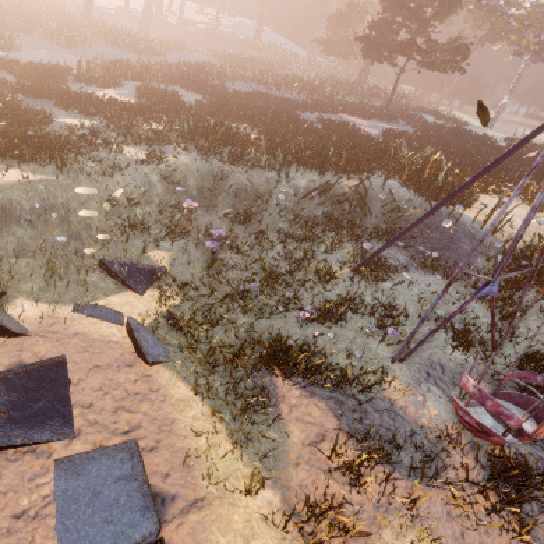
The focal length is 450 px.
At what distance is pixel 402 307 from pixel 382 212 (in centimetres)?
517

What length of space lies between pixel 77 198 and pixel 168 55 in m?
41.3

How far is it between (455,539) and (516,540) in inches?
39.4

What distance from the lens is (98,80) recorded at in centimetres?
2297

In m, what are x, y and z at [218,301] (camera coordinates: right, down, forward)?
(-1.17, 0.63, 9.32)

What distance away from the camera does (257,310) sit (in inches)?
363

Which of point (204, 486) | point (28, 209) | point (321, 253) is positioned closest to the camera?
point (204, 486)

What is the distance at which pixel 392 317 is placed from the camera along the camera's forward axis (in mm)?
10571

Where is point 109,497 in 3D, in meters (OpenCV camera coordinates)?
(-1.96, 2.71, 5.05)

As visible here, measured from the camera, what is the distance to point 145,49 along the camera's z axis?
1654 inches

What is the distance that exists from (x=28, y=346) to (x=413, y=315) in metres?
8.44

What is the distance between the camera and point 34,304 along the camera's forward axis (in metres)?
7.82

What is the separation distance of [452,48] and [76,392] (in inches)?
1228

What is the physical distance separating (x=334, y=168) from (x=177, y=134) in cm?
604

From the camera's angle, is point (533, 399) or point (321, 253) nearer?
point (533, 399)

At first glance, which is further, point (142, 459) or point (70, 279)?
point (70, 279)

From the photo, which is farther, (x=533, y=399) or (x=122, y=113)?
(x=122, y=113)

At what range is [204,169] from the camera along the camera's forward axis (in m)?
14.6

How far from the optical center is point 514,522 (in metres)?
6.87

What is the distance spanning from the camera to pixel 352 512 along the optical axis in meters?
5.95

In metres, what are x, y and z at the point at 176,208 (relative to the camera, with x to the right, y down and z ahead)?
(-2.96, -1.93, 13.37)

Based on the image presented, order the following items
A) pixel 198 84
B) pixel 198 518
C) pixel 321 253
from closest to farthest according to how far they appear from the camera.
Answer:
pixel 198 518
pixel 321 253
pixel 198 84

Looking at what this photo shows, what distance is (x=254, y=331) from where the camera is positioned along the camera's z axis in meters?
8.75
